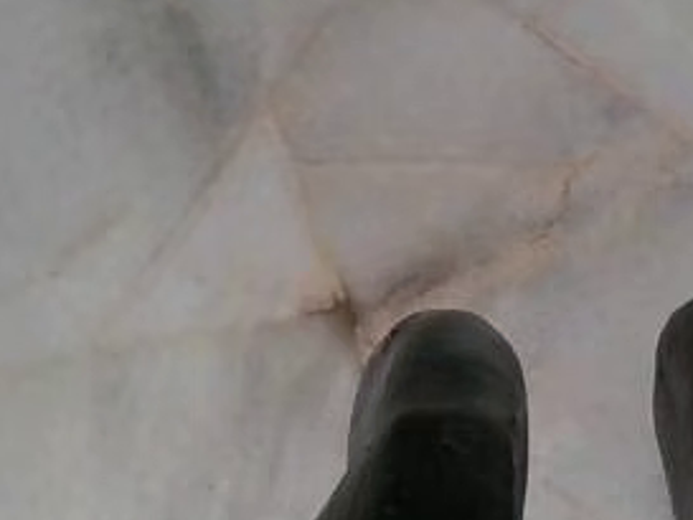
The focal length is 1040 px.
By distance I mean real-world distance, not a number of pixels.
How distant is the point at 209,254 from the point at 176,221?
0.03 metres

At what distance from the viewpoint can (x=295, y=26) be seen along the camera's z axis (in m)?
0.70

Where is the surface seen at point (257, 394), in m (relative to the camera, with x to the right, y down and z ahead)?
(-0.056, 0.087, 0.681)

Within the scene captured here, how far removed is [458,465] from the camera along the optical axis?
68 mm

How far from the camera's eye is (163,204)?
0.71 m

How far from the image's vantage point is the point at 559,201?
2.121 ft

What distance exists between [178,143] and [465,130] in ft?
0.62

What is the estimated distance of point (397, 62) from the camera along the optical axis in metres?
0.68

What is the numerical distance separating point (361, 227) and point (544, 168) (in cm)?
12.4

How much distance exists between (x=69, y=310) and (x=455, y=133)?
0.921ft

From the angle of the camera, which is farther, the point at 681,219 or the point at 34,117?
the point at 34,117

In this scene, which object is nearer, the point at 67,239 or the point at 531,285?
the point at 531,285

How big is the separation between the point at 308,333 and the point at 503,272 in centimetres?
13.2

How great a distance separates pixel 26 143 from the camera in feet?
2.41

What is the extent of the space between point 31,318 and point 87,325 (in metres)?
0.04

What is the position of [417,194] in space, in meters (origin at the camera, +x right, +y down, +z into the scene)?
(0.046, -0.042, 0.668)

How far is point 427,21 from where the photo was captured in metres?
0.68

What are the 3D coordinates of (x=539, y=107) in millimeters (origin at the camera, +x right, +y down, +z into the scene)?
(123, -98, 655)

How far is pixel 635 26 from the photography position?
648mm

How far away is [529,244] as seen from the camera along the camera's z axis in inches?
25.51
